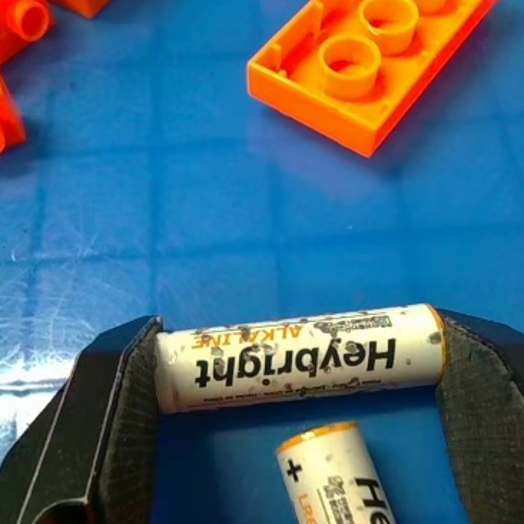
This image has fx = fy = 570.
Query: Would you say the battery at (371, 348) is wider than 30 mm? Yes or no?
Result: no
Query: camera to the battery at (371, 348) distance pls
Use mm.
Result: ~94 mm
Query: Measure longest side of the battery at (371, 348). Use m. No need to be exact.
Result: ~0.05 m
